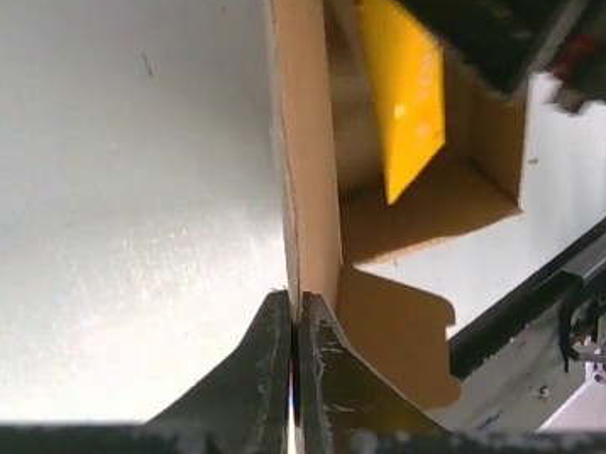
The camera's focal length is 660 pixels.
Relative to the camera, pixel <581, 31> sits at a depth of 17.5 centimeters.
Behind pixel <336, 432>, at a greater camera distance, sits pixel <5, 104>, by 14.7 centimeters.
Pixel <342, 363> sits 10.2 centimeters from the camera.
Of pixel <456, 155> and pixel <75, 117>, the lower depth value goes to pixel <75, 117>.
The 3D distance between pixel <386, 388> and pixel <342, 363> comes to 1.1 centimeters.
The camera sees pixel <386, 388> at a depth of 9.2 centimeters.
